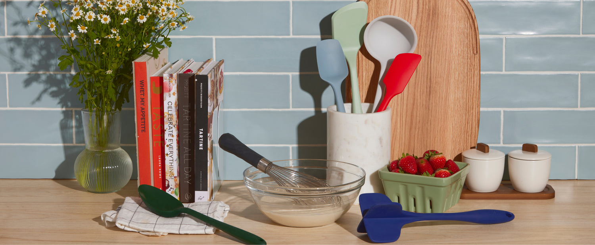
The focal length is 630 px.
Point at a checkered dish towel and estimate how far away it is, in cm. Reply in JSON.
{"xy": [160, 224], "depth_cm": 109.5}
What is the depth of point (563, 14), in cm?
134.3
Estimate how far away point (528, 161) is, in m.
1.241
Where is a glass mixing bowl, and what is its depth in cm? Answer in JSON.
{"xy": [306, 197], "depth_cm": 108.7}
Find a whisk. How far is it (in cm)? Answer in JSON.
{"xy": [267, 165], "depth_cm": 114.3}
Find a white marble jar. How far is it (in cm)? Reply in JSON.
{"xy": [360, 141], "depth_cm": 119.2}
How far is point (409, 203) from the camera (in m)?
1.163
